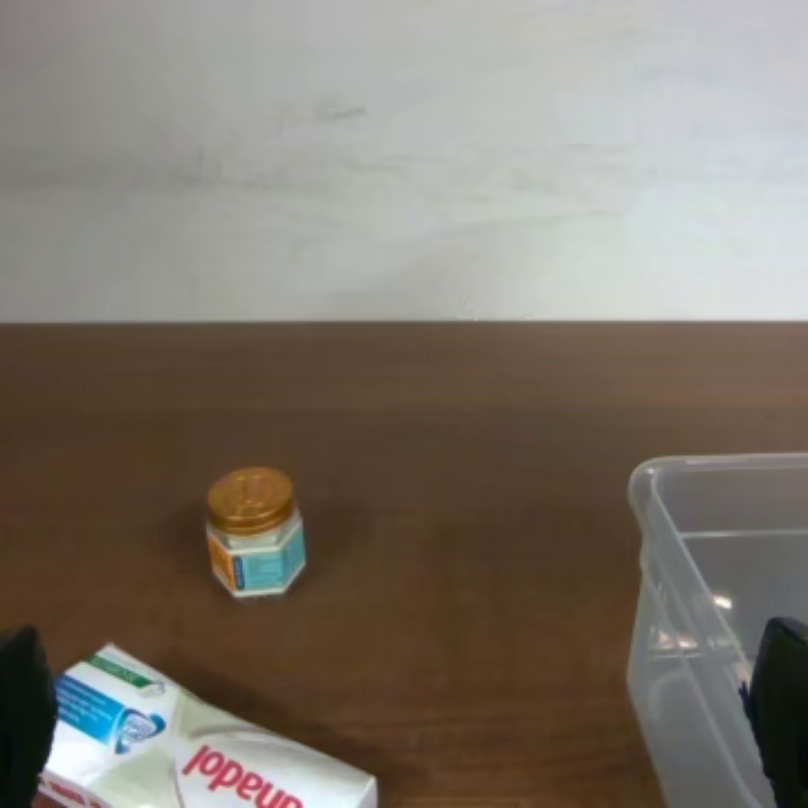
Which way should the camera pan to push the jar out of the frame as quickly as possible: left or right? Answer: right
Pushing the jar from its right side in the image, would it travel toward the middle or the edge of the photo? Answer: the edge
Want the white toothpaste box at (153, 750) closer to the image centre? Push it from which side, left or right? Answer: left
